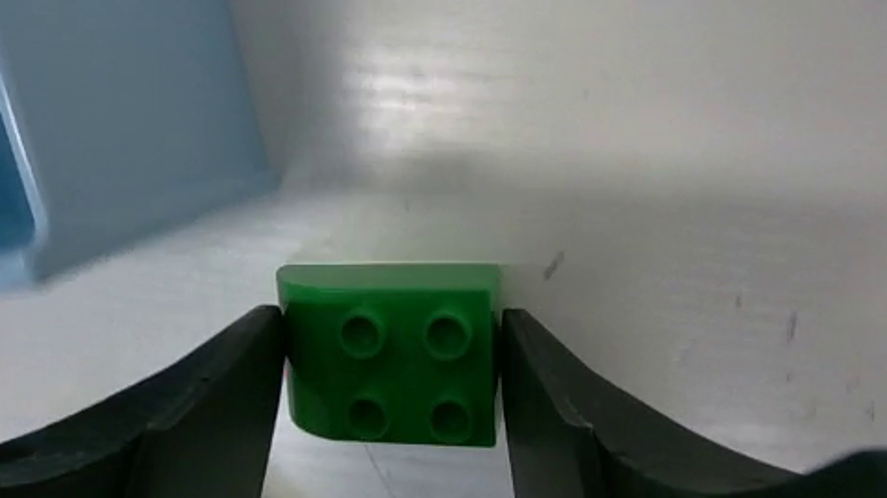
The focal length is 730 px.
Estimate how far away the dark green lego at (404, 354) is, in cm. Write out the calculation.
Real size: about 3.9 cm
Edges: (289, 354), (493, 354)
Apparent size = 493 - 289 = 204 px
Depth = focal length * real size / apparent size = 730 * 3.9 / 204 = 14.0 cm
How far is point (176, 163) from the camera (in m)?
0.118
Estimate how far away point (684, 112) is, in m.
0.135
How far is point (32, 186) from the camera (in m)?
0.086
